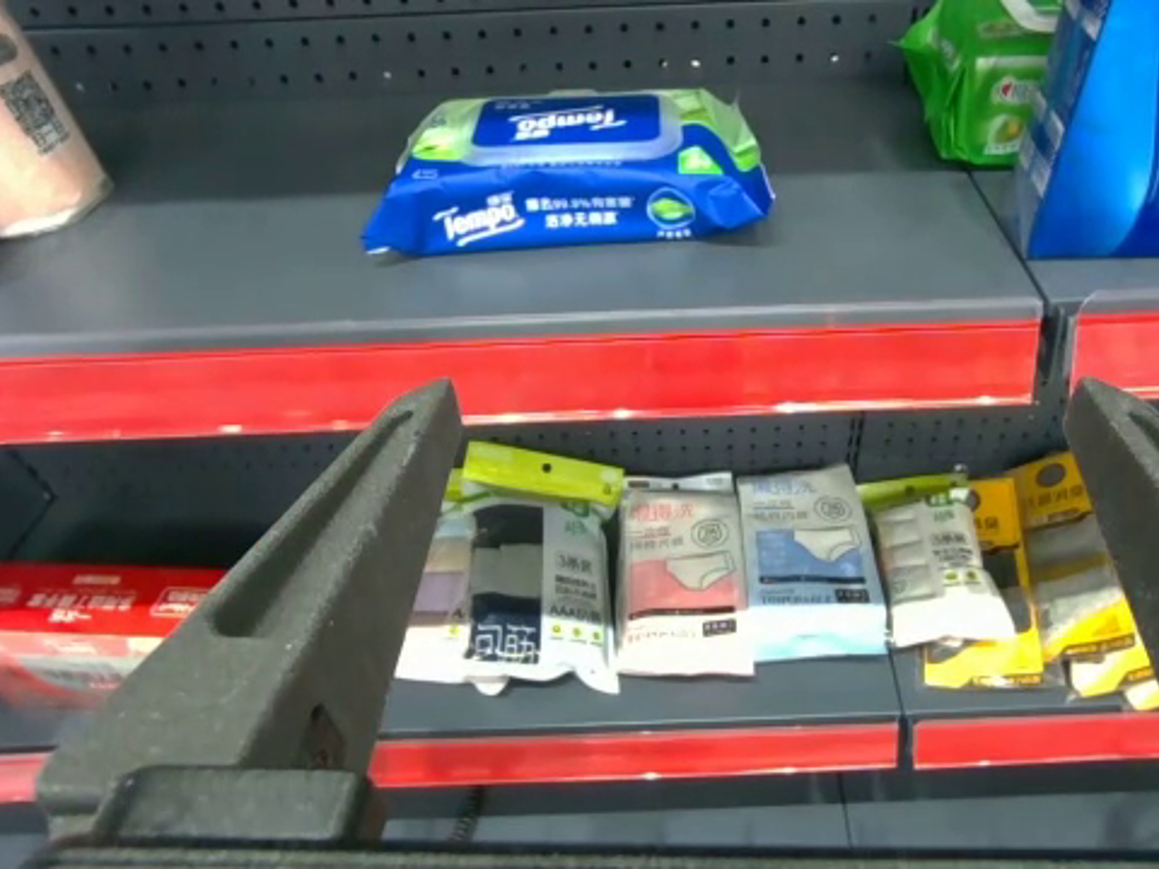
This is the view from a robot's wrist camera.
Query: For the red box at 49,628 to come early in a sideways sweep across the picture, which side should the sweep start on, right or left?
Result: left
Query: The green box at 976,47 sits toward which compass direction, east or west, if this photo was taken with the camera level and looking north?
Result: east
